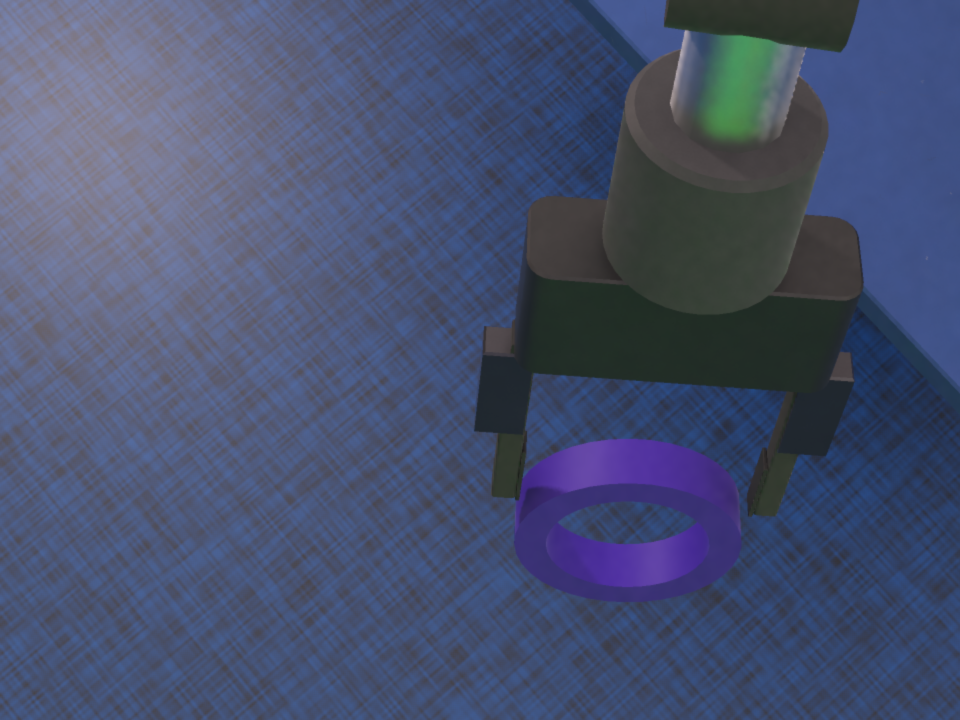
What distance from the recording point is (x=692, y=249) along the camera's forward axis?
0.653 meters

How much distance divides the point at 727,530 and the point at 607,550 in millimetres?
77

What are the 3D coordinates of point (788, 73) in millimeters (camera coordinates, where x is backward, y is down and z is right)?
(-611, -95, 102)

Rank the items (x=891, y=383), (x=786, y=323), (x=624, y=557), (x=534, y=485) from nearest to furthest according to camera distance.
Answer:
(x=786, y=323)
(x=534, y=485)
(x=624, y=557)
(x=891, y=383)

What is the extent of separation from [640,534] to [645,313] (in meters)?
0.999

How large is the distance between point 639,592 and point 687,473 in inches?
3.61

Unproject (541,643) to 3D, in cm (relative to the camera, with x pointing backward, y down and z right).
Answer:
(-166.1, 25.6, 5.5)

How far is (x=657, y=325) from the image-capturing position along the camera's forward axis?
71.1 cm

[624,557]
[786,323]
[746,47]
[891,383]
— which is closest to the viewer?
[746,47]

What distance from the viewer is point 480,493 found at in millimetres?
1695

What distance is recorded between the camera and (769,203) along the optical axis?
63.5cm

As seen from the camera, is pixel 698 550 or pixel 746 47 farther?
pixel 698 550

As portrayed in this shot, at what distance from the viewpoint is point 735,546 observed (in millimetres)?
855

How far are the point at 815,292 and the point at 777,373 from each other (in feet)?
0.162

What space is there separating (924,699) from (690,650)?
0.697 feet

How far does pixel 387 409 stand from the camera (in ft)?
5.627

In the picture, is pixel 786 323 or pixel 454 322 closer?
pixel 786 323

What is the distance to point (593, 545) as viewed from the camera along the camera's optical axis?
89.9 centimetres

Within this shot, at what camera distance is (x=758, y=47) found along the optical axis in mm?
595

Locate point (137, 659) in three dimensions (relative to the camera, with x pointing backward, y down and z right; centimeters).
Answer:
(-166.0, 27.0, -30.9)

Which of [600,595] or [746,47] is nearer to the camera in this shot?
[746,47]

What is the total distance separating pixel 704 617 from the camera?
5.467 feet

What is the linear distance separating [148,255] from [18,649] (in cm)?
38.6
